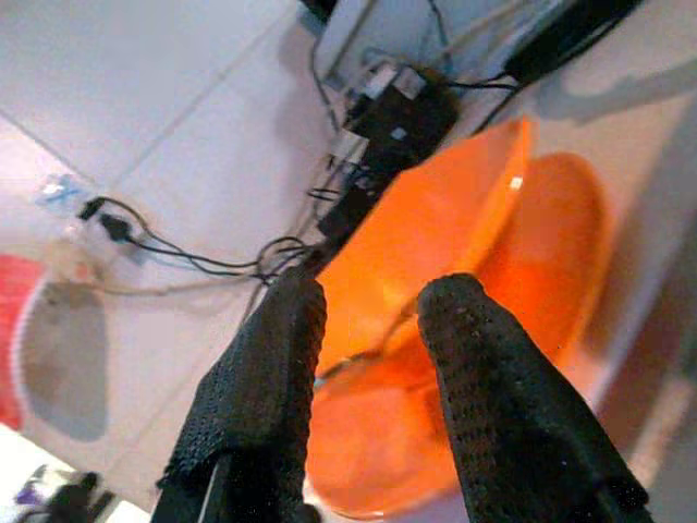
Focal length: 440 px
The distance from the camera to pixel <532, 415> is 0.06m.
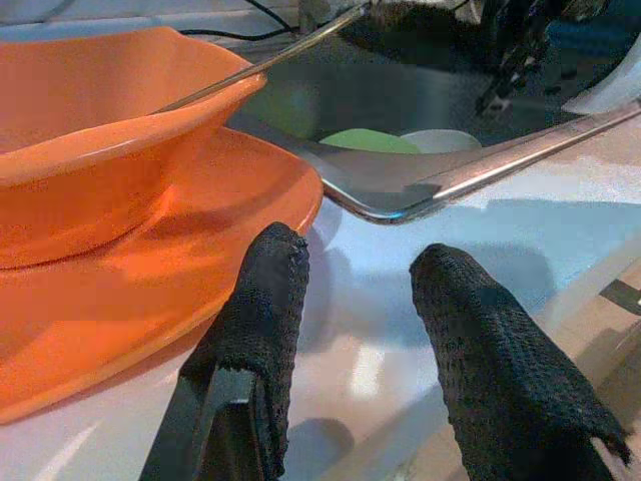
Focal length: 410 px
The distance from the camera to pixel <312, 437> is 0.12m.
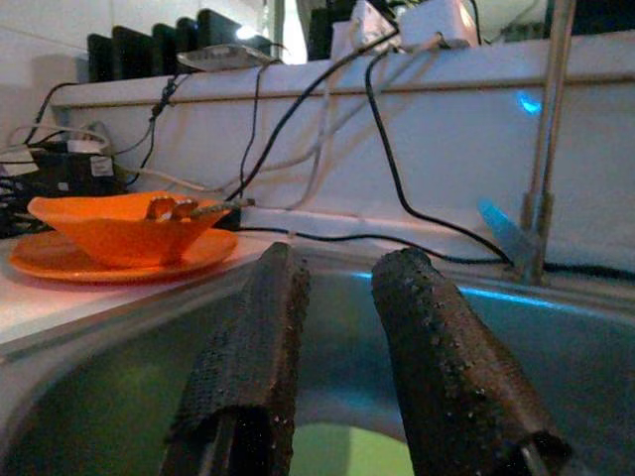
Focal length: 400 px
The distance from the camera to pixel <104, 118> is 0.78m.
